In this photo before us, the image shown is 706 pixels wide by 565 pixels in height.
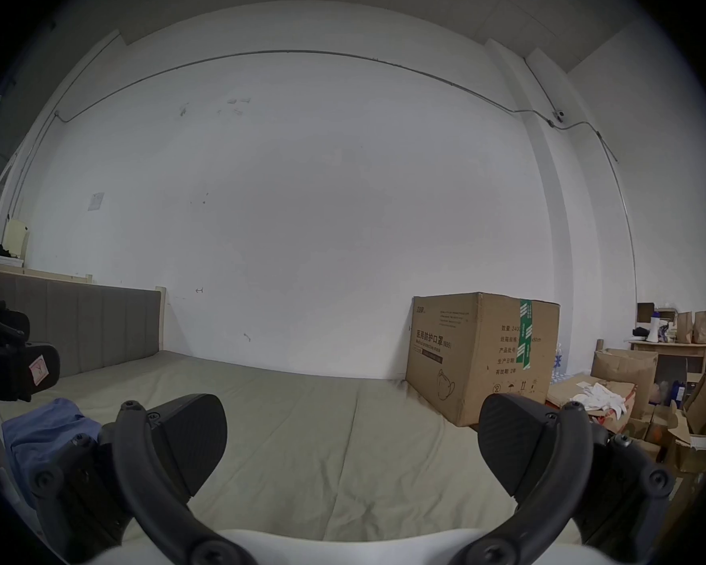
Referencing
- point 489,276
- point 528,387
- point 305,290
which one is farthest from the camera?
point 489,276

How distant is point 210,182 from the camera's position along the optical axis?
1.200m

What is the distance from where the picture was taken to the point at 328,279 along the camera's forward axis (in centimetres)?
125.3

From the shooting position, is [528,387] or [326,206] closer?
[528,387]

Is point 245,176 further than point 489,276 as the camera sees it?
No

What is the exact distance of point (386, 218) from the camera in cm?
132.9

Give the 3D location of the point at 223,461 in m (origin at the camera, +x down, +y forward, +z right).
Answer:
(0.409, 0.357, -0.297)

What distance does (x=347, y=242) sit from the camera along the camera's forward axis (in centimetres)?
128.6

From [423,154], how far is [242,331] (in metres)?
1.652

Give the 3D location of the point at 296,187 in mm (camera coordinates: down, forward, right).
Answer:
(-575, 1274, -340)

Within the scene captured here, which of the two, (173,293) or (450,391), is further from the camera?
(173,293)

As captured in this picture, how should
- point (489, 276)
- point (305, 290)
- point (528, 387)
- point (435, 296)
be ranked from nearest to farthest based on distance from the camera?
point (528, 387) → point (435, 296) → point (305, 290) → point (489, 276)

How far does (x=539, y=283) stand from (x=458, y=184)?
3.473 feet

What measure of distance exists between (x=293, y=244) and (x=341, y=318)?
1.621 feet

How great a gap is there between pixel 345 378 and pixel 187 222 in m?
1.355

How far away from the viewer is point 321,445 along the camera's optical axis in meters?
0.515

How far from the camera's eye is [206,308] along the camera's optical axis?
1137 millimetres

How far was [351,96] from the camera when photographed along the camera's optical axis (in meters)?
1.397

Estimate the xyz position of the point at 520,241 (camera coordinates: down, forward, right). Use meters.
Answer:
(-0.335, 1.465, 1.325)

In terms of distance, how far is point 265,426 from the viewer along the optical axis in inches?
22.17

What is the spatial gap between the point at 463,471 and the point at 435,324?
680mm

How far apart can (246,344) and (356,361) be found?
24.83 inches

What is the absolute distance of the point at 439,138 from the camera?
144.8 cm
